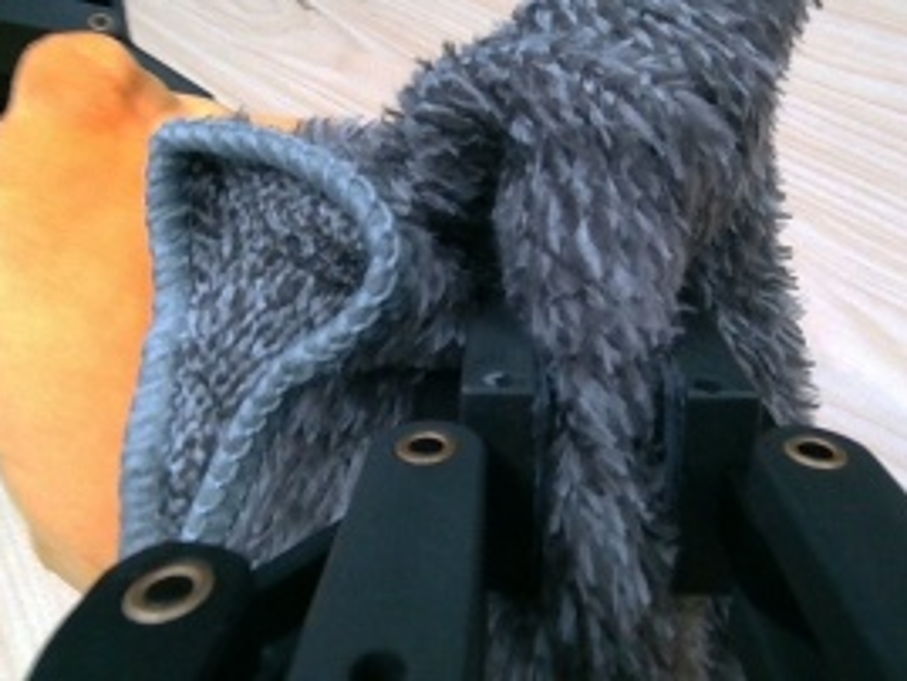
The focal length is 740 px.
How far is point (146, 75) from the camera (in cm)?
13.8
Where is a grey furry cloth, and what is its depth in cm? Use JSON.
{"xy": [561, 176], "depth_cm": 8.1}
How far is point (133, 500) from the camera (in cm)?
9.1
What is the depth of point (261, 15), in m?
0.412
